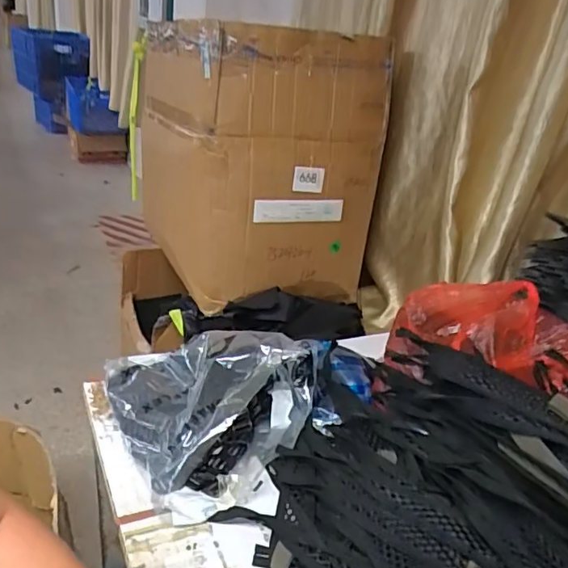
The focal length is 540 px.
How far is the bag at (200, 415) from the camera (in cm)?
70.9
